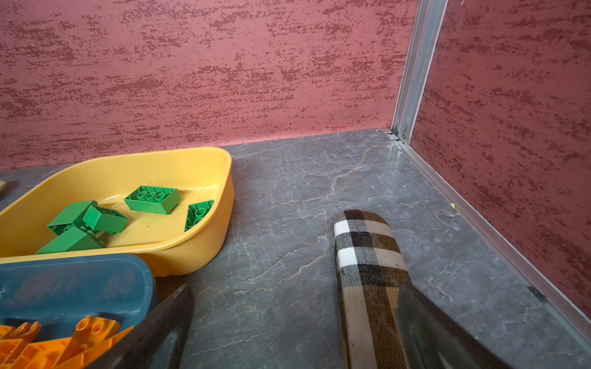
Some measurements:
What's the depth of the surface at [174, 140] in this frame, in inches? 18.1
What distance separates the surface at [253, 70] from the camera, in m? 0.394
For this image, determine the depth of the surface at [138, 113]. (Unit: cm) 41.9
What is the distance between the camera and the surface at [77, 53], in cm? 35.3
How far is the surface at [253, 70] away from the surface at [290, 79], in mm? 71
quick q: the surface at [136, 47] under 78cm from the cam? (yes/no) yes
